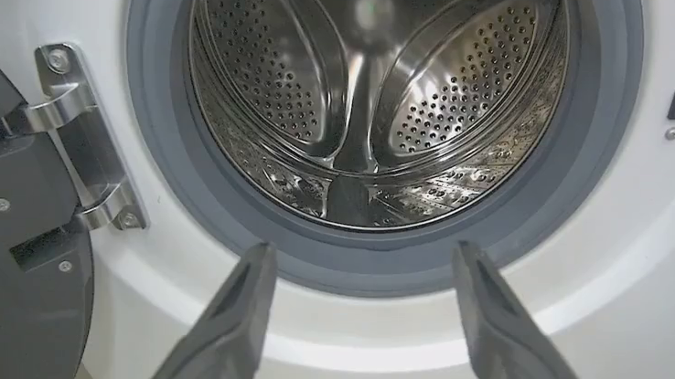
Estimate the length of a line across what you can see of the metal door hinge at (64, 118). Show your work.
True size ≈ 12.1 cm
Endpoints: (36, 48), (106, 225)
Size in the image = √((106 - 36)² + (225 - 48)²) = 190 px
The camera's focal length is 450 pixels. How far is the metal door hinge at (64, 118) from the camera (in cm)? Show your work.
Distance = focal length × true size / size in the image = 450 × 12.1 / 190 = 28.7 cm
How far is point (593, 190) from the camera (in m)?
0.339
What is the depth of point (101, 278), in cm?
36.7
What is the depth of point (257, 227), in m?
0.386
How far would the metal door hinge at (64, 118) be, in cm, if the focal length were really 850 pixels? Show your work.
Distance = focal length × true size / size in the image = 850 × 12.1 / 190 = 54.1 cm
